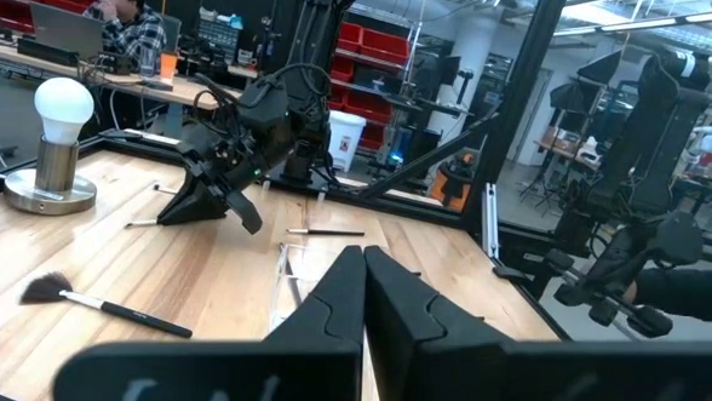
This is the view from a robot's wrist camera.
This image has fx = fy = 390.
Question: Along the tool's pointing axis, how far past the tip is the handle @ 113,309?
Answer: 19.0 centimetres.

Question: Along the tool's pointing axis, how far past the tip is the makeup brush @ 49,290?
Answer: 20.1 centimetres.

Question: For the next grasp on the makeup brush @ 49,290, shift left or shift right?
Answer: Left.

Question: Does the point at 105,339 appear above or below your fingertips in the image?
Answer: Below.

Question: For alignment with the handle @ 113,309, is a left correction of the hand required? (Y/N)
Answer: Y.

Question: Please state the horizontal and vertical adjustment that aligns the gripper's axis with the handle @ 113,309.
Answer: 19.8 centimetres to the left and 15.2 centimetres down.

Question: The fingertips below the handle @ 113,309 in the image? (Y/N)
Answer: N.

